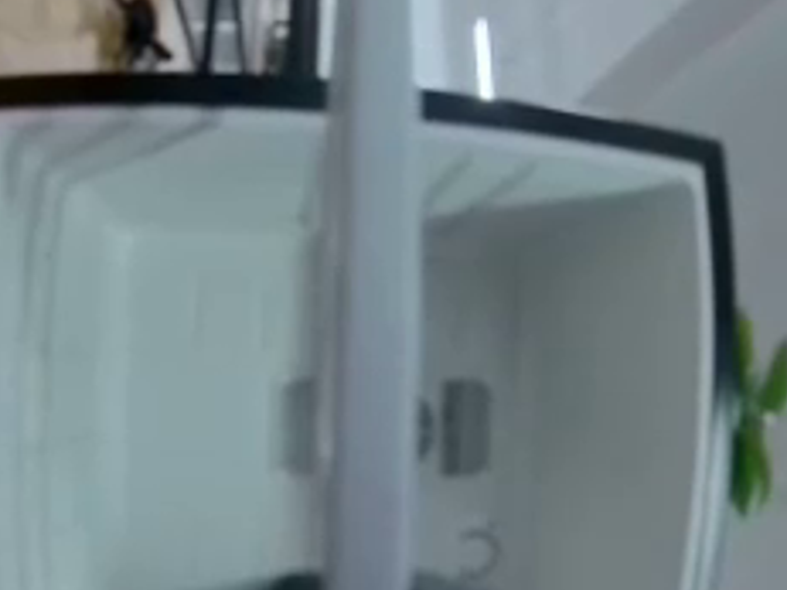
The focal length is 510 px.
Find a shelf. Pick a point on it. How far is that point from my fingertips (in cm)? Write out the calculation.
Where the fingertips would meet: pixel (362, 552), depth ≈ 11.0 cm
Shelf: pixel (362, 127), depth ≈ 7.6 cm
Forward = object depth - fingertip depth = 7.6 - 11.0 = -3.4 cm
Right of the fingertips ≈ -0.3 cm
Down from the fingertips ≈ -8.2 cm
Total distance = √(forward² + right² + down²) = √((-3.4)² + (-0.3)² + (-8.2)²) = 8.9 cm
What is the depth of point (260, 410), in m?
0.43
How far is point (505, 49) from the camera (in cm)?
376.6
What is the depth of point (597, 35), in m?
2.76
